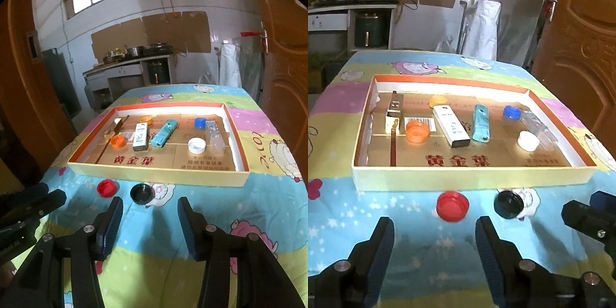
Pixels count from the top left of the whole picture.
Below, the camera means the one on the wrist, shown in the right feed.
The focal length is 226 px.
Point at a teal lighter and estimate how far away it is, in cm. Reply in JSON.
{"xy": [481, 123], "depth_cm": 29.8}
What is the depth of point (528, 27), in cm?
124.2
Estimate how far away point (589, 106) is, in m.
0.67
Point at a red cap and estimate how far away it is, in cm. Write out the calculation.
Pixel: (452, 206)
Edges: (436, 206), (469, 206)
Size in the image = 469 - 436 = 33 px
Real size ≈ 3.1 cm
Distance = focal length · real size / size in the image = 226 · 3.1 / 33 = 21.2 cm
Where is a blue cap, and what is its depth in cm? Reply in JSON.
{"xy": [511, 112], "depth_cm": 35.1}
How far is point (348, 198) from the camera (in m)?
0.20
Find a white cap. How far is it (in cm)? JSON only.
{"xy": [528, 140], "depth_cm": 29.1}
